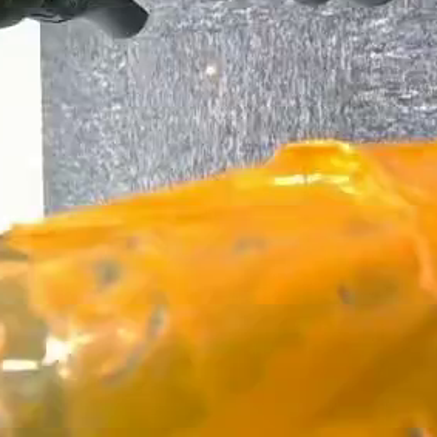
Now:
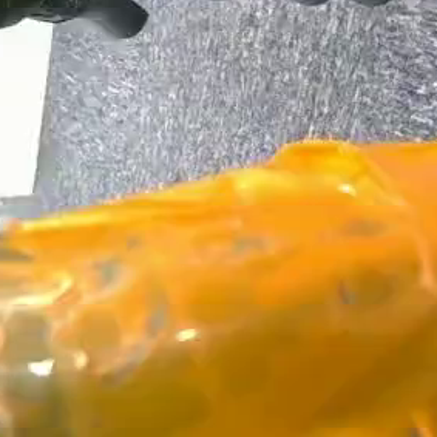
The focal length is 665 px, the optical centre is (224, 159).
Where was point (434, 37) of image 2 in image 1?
[401, 104]
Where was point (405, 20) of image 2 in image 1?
[370, 95]
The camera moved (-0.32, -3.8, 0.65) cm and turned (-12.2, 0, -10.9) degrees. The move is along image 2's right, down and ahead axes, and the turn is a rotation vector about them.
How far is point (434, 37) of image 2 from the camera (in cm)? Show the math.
Same point in image 1: (401, 104)
Lens distortion: small
Corrected for the turn = (401, 104) rotated by (12.2, 0, 10.9) degrees = (429, -6)
Parallax in y = -6 - 37 = -43 px
Pixels from centre = -6 - 159 = -165 px
Depth = (focal length × move down - pixels from centre × move ahead) / parallax = (665 × (-3.8) - (-165) × 0.65) / (-43) = (-2527 - (-107.25)) / (-43) = -2419.75 / (-43) = 56.3 cm
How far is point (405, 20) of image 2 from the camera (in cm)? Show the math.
Same point in image 1: (370, 95)
Lens distortion: small
Corrected for the turn = (370, 95) rotated by (12.2, 0, 10.9) degrees = (399, -22)
Parallax in y = -22 - 20 = -42 px
Pixels from centre = -22 - 159 = -181 px
Depth = (focal length × move down - pixels from centre × move ahead) / parallax = (665 × (-3.8) - (-181) × 0.65) / (-42) = (-2527 - (-117.65)) / (-42) = -2409.35 / (-42) = 57.4 cm
